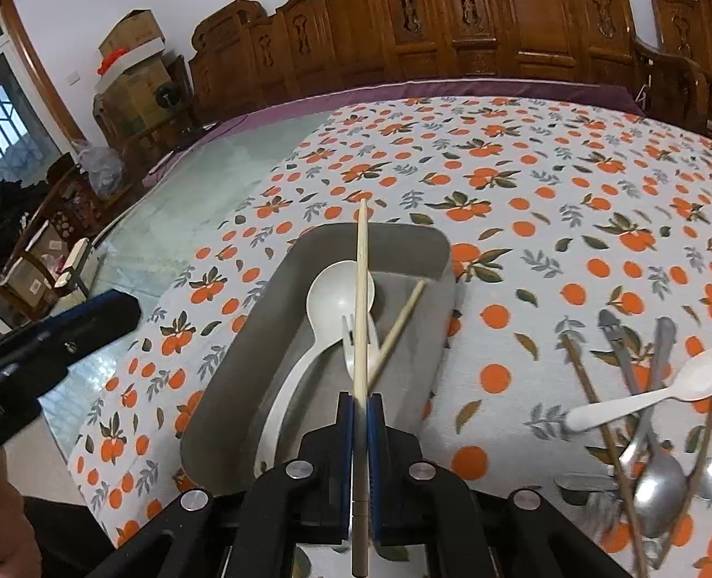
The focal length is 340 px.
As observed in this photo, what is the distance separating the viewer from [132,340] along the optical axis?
1.156 ft

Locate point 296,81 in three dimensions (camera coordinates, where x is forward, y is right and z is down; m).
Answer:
(1.312, -0.268, -0.954)

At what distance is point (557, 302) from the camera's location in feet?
0.72

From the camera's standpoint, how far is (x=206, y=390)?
0.19m

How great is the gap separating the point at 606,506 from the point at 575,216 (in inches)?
9.96

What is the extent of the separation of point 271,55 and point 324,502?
5.651 feet

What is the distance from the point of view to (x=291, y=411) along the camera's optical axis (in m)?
0.22

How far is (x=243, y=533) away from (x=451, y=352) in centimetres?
19.0

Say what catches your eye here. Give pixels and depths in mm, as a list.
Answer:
- chopstick [360, 302]: 148 mm
- grey tray [231, 390]: 209 mm

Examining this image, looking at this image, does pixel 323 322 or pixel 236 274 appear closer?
pixel 323 322

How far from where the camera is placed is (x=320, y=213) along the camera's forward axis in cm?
37.9

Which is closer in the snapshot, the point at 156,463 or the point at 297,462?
the point at 297,462

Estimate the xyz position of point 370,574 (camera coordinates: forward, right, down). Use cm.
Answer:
(13.7, 0.8, 15.8)

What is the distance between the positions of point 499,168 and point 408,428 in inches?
12.23

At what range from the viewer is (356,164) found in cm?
44.2

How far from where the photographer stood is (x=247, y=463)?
203 mm

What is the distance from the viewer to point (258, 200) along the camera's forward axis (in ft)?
1.52
